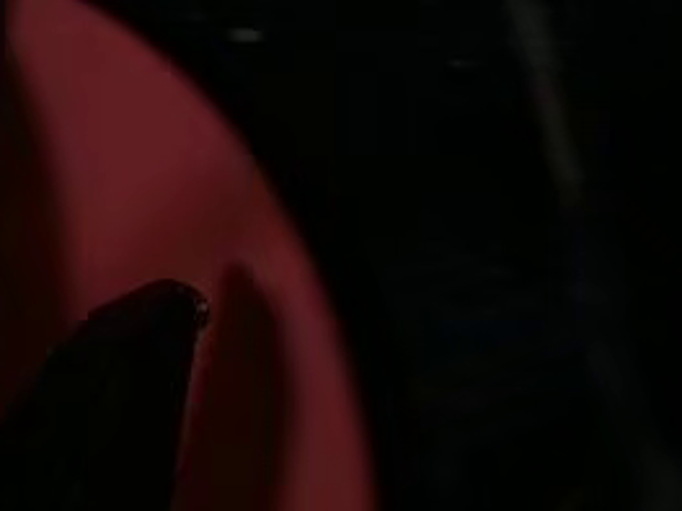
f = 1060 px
measured depth of point <130, 192>: 14.6 cm.
point <207, 132> camera depth: 14.3 cm.
estimated 3D distance, point <153, 140> to point <130, 192>: 0.8 cm.
straight-line distance point <213, 458> to point <174, 143>: 4.4 cm.
depth to point <213, 458>: 12.6 cm.
